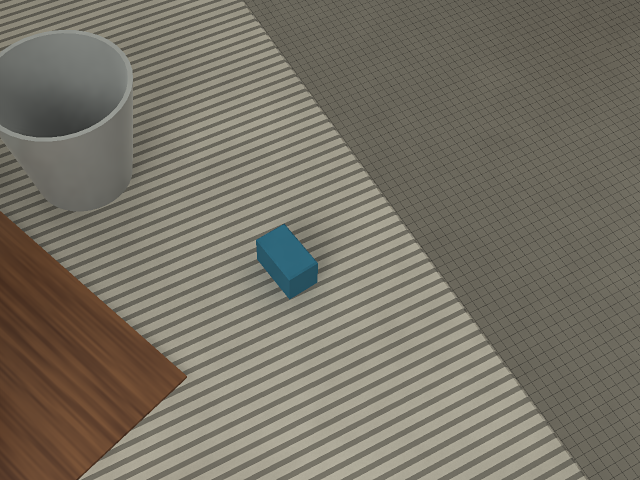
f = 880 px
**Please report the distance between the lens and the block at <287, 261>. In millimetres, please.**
533

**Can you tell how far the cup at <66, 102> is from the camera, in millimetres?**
588

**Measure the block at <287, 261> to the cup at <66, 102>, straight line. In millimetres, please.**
191

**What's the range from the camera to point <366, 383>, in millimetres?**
517

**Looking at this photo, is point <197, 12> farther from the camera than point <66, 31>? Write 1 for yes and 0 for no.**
1

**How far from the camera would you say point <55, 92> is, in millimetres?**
579

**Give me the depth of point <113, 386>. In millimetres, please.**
510

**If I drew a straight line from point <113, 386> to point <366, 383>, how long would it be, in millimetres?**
147

